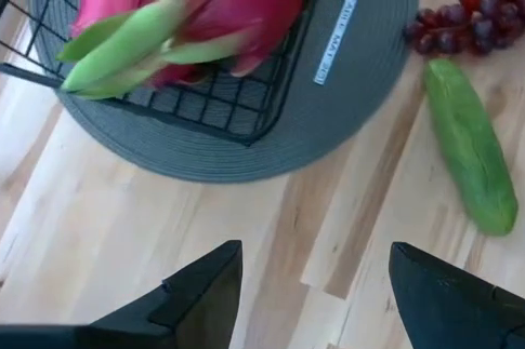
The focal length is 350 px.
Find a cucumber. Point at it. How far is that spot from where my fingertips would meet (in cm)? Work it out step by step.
Where the fingertips would meet: pixel (323, 259), depth ≈ 11.0 cm
Cucumber: pixel (468, 141), depth ≈ 28.6 cm
Forward = object depth - fingertip depth = 28.6 - 11.0 = 17.6 cm
Right of the fingertips ≈ 13.5 cm
Down from the fingertips ≈ -6.6 cm
Straight-line distance = sqrt(forward^2 + right^2 + down^2) = sqrt(17.6^2 + 13.5^2 + (-6.6)^2) = 23.1 cm
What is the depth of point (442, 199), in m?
0.315
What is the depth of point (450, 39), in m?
0.306
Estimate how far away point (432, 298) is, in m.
0.082
